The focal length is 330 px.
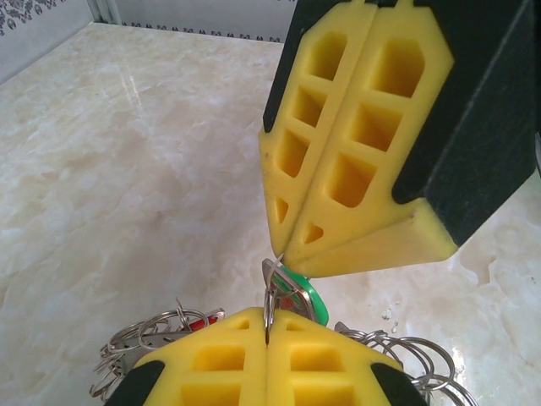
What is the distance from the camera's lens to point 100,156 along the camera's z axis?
1.236 ft

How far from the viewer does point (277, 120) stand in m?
0.089

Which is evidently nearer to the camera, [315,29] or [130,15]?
[315,29]

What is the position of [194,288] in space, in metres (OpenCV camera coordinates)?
(-0.057, 0.067, 0.270)

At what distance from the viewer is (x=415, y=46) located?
6.1cm

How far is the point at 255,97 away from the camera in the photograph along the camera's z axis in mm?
445

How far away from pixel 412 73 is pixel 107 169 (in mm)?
357

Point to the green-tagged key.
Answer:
(297, 294)

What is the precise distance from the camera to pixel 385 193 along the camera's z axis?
0.211 feet

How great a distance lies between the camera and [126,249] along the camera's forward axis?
0.296m

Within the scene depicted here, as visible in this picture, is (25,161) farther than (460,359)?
Yes

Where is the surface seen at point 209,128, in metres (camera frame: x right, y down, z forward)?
(-0.068, -0.093, 0.404)

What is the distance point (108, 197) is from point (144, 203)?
40 millimetres

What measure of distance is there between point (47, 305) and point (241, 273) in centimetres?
15.6

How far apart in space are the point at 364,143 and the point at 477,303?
0.249m

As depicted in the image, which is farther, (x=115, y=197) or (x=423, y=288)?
(x=115, y=197)

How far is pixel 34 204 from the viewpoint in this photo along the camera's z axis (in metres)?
0.332

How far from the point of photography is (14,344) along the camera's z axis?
0.800 feet
